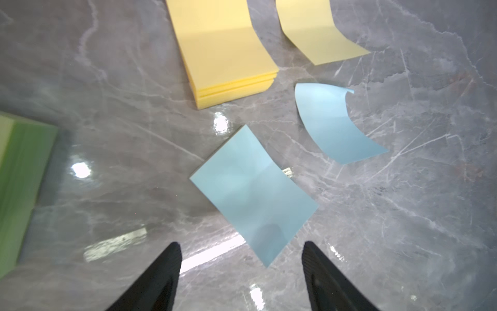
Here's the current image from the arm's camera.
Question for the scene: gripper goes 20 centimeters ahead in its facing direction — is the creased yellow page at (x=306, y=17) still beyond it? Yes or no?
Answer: No
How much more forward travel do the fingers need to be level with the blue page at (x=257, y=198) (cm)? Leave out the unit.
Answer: 3.6
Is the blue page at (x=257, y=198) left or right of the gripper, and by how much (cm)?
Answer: right 1.1
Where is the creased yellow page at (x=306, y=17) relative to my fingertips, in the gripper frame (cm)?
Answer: right 5.1; up 11.5; forward 10.7
